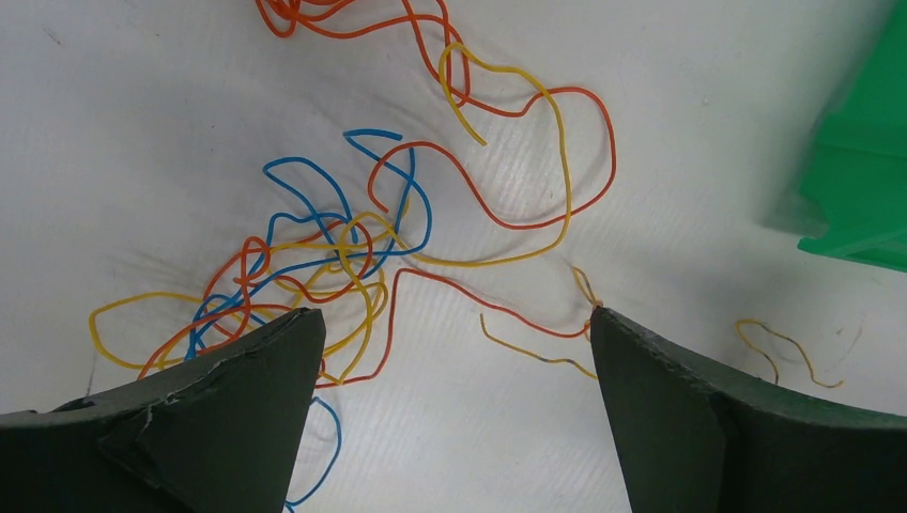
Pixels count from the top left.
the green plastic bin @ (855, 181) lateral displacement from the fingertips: 18.7 centimetres right
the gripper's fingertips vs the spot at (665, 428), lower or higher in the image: higher
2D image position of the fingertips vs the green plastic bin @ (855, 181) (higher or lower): lower
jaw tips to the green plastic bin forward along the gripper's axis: 8.1 centimetres
